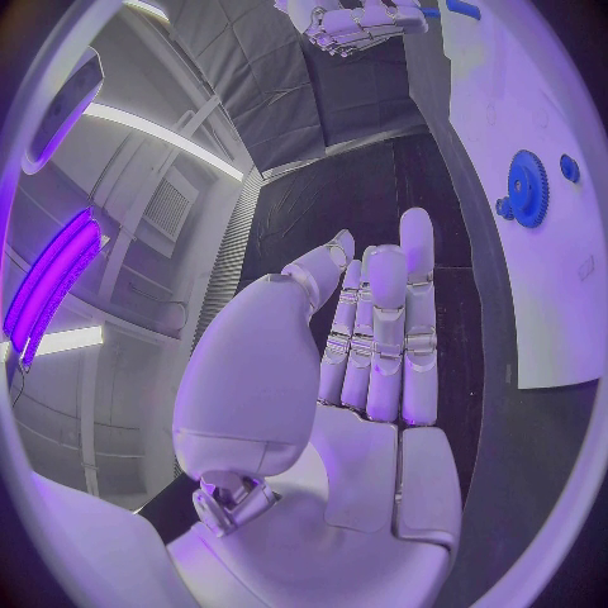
| the point at (185, 323) camera range | 144.2 cm |
| the point at (291, 118) or the point at (166, 354) in front | the point at (291, 118) |
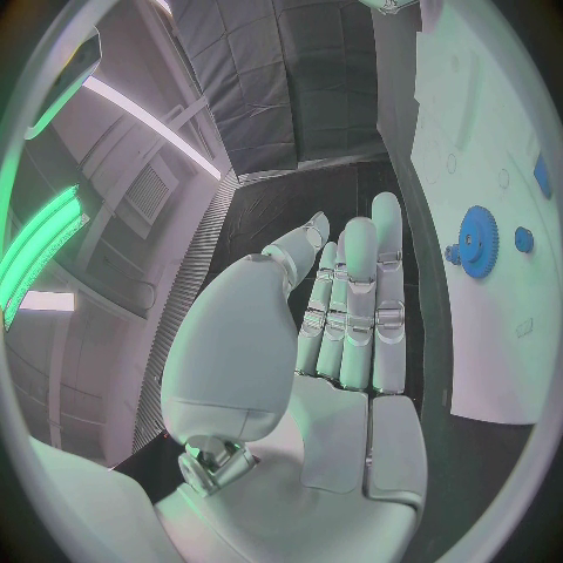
| the point at (181, 307) camera range | 116.5 cm |
| the point at (241, 251) or the point at (185, 235) in front | the point at (241, 251) |
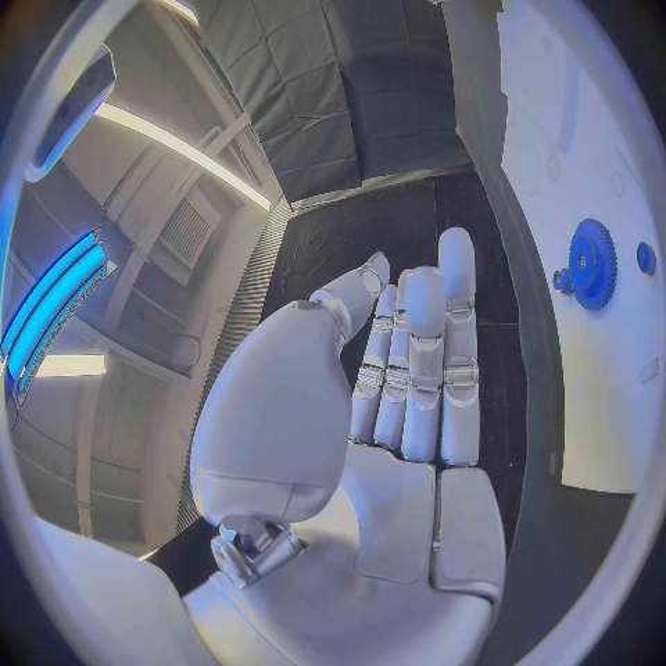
| the point at (304, 244) camera range | 122.3 cm |
| the point at (285, 178) or the point at (240, 237) in front | the point at (285, 178) |
